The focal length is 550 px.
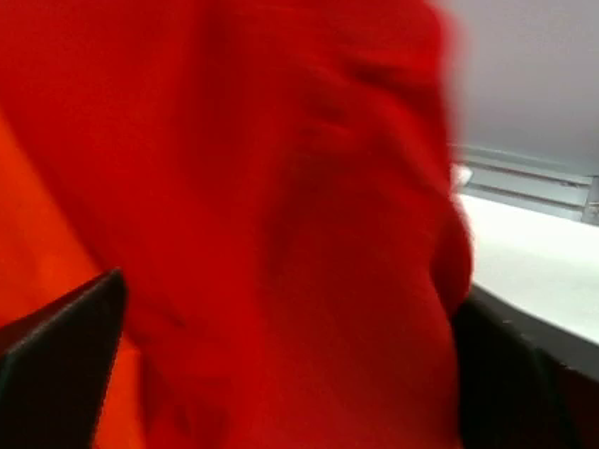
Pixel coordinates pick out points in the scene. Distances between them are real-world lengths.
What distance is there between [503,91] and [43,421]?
564mm

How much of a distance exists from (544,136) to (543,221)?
0.363 feet

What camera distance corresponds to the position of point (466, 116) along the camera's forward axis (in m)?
0.616

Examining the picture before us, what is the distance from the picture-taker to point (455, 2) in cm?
52.5

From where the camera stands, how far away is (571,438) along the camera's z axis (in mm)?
82

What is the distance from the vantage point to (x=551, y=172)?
583 millimetres

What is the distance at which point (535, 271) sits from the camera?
1.625 ft

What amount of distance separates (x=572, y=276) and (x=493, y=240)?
0.244ft

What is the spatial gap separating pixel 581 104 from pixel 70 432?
56.3cm

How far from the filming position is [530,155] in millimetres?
609

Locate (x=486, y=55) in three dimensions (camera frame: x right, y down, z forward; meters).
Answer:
(0.185, -0.167, 0.550)

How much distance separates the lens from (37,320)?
0.108 metres

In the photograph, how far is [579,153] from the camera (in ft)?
1.899

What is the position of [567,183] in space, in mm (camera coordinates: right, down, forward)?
(272, -42, 569)
